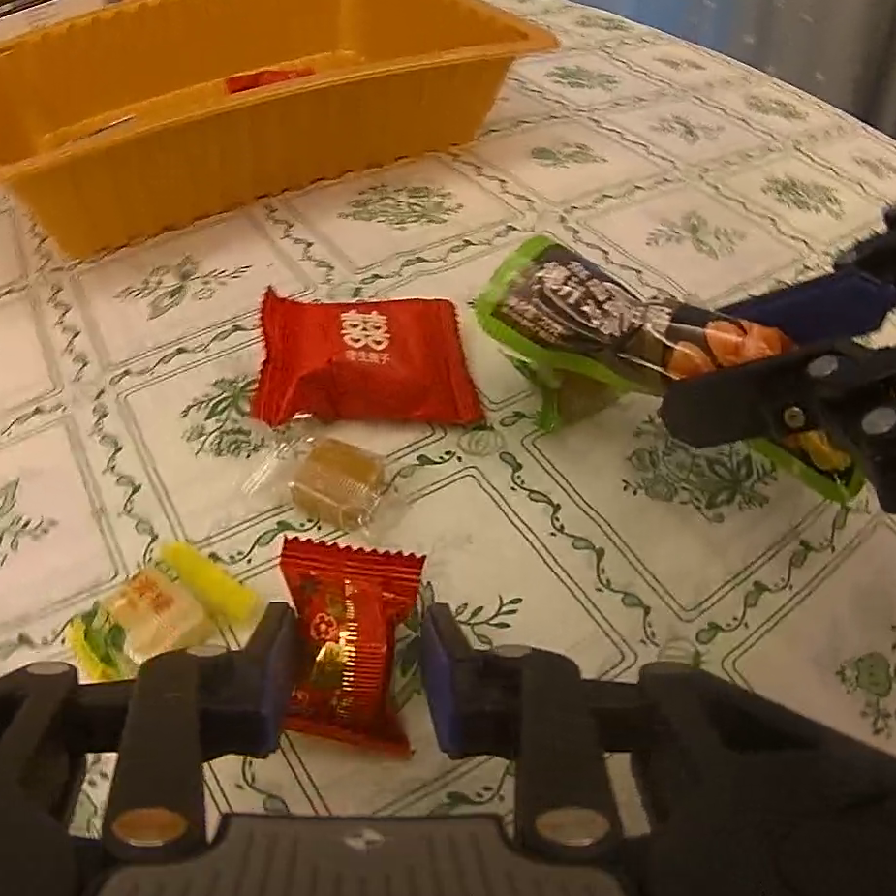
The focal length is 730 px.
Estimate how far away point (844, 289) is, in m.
0.152
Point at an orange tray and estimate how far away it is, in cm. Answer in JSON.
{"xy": [168, 157], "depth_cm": 27.2}
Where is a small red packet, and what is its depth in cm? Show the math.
Location: (372, 357)
Edge pixels: (264, 357), (464, 357)
Apparent span = 464 - 264 = 200 px
Actual span ≈ 6.2 cm
Depth = focal length * actual span / apparent span = 730 * 6.2 / 200 = 22.6 cm
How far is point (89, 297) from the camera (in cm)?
28.0
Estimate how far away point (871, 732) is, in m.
0.142
